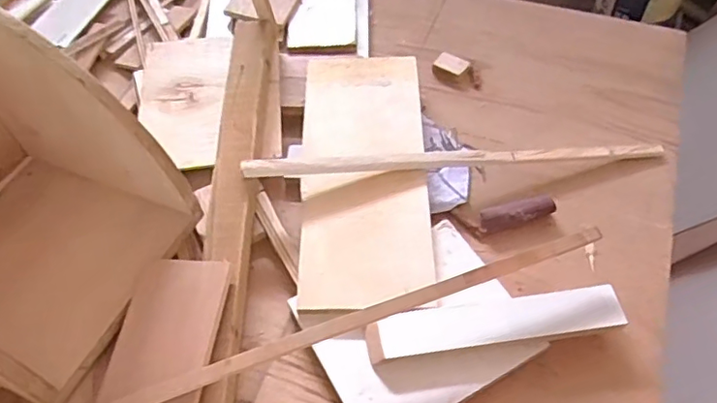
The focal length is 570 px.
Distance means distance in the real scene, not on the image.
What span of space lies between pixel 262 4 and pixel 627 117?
594mm

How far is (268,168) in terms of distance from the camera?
2.474ft

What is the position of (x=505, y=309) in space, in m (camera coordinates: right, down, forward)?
(0.176, 0.130, 0.688)

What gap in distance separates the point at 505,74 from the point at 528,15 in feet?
0.556

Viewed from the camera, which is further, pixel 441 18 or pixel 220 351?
pixel 441 18

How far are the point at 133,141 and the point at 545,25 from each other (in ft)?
2.397

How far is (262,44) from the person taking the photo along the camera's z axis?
890 millimetres

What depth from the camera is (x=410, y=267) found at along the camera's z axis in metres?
0.707

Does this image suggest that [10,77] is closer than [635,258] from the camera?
Yes

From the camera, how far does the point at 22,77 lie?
2.148 ft

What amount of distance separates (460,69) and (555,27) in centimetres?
20.7

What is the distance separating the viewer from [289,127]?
875 millimetres

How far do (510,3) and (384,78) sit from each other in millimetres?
344

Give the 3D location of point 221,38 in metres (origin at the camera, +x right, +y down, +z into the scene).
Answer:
(-0.230, -0.273, 0.961)

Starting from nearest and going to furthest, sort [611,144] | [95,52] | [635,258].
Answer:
1. [635,258]
2. [611,144]
3. [95,52]

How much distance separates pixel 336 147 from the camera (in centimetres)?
83.5

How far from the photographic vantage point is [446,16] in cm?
105.0

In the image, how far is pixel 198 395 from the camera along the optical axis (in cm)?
60.3

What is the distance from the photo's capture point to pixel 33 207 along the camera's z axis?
0.792 m

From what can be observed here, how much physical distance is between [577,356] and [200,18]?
2.691 feet

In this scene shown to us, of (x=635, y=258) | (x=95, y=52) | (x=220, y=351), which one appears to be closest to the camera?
(x=220, y=351)

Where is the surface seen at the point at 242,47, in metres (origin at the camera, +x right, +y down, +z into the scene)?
(-0.178, -0.236, 0.882)

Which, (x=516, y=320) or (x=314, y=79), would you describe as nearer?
(x=516, y=320)
